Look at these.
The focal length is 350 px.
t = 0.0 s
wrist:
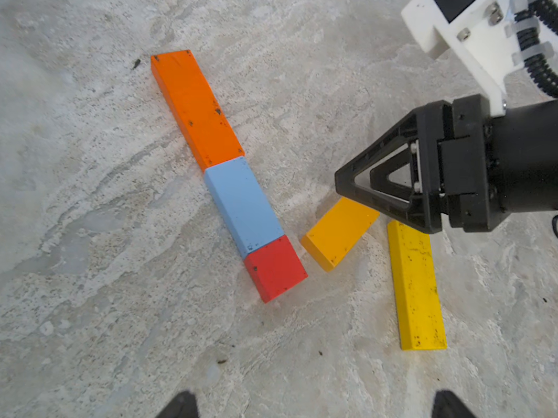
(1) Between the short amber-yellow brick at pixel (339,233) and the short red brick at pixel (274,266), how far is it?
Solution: I get 5.3 centimeters.
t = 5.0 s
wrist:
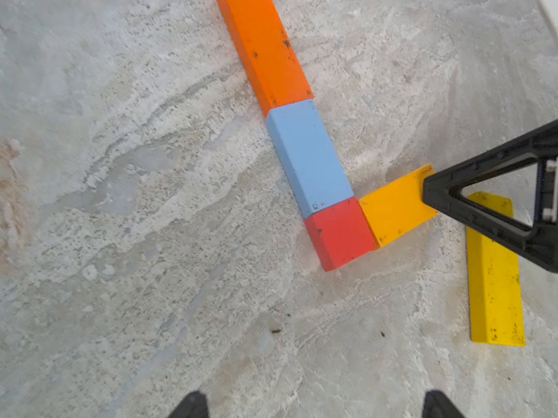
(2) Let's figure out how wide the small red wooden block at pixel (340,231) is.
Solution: 3.3 centimeters
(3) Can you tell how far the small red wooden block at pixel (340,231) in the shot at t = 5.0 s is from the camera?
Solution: 19.1 centimeters or so.
